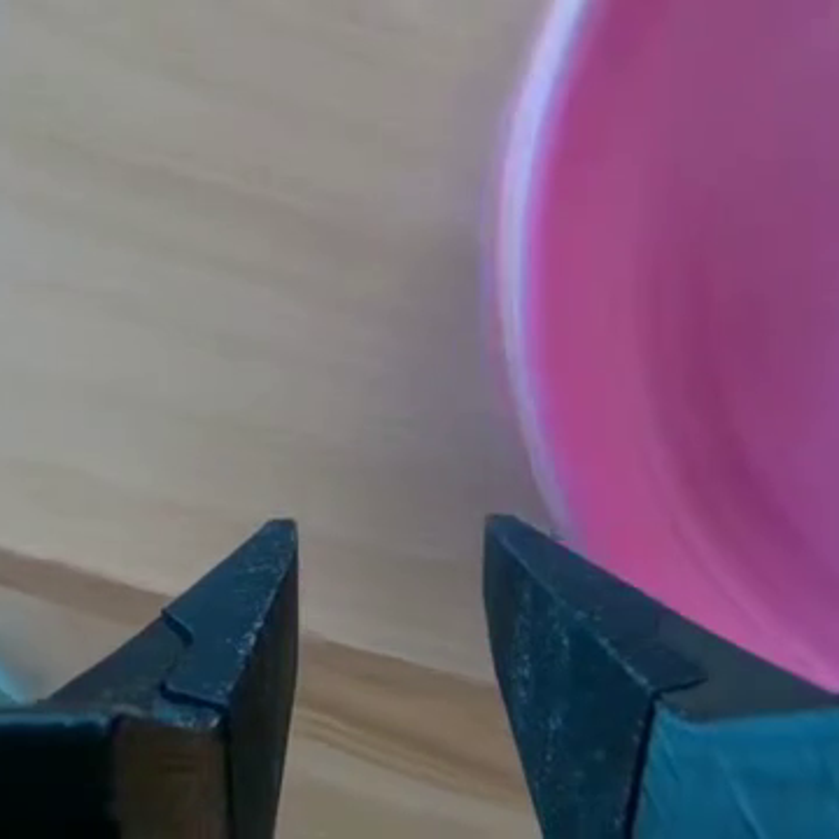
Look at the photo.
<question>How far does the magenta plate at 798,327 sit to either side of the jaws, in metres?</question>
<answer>I'd say 0.088 metres to the right.</answer>
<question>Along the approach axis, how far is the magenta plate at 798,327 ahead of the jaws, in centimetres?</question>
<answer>5.6 centimetres or so.</answer>
